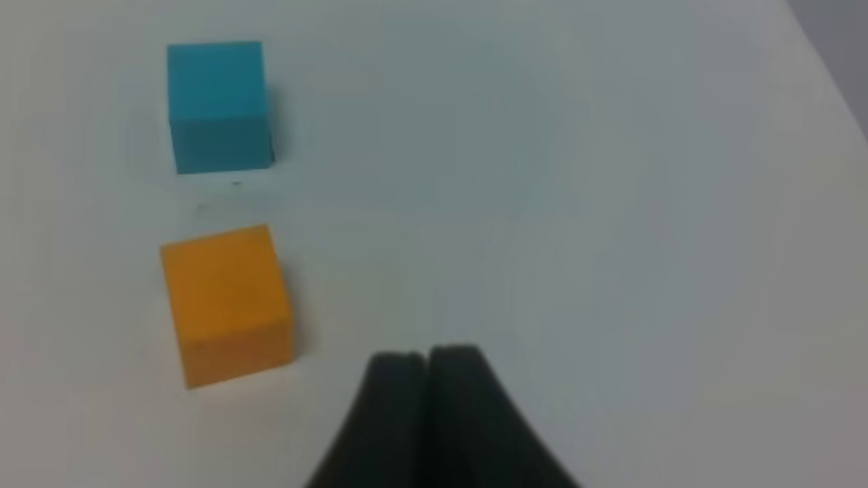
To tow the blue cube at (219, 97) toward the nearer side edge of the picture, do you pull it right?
no
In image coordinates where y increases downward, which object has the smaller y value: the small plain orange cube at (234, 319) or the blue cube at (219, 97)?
the blue cube
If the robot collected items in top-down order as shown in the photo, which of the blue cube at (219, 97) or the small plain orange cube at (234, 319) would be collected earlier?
the blue cube
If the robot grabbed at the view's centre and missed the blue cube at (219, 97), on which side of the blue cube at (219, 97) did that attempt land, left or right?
right
